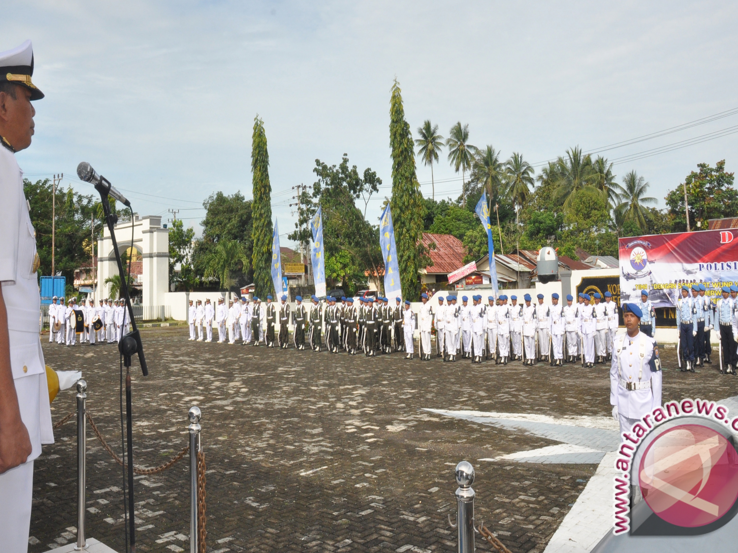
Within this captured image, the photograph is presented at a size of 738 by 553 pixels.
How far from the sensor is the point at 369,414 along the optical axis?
29.3 feet

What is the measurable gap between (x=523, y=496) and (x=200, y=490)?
2.99m

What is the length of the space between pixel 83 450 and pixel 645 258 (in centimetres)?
1680

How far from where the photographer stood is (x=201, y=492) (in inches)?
137

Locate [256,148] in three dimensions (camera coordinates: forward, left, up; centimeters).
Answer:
(3224, 629, 718)

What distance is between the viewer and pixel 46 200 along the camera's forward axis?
46960 millimetres

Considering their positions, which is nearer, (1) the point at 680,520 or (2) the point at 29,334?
(1) the point at 680,520

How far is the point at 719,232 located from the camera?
15915mm

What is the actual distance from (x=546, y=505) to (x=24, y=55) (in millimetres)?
4834

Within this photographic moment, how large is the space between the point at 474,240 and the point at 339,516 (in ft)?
113

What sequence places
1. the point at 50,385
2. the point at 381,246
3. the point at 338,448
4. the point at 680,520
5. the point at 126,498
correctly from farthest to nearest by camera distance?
1. the point at 381,246
2. the point at 338,448
3. the point at 126,498
4. the point at 50,385
5. the point at 680,520

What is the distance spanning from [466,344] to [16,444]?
16.3 metres

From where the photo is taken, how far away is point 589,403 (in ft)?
31.7

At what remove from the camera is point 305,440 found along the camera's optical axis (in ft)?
24.1

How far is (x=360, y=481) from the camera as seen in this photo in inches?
222

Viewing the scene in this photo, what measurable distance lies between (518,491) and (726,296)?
11.4 meters

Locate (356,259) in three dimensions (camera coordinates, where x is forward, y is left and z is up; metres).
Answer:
(35.74, 0.81, 1.03)

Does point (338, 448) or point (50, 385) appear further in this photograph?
point (338, 448)

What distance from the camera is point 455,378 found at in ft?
42.4

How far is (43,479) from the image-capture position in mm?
5684

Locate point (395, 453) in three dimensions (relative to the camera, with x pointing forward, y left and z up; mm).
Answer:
(6649, -308, -2040)

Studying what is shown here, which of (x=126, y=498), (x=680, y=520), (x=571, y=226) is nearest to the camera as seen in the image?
(x=680, y=520)

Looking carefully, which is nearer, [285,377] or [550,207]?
[285,377]
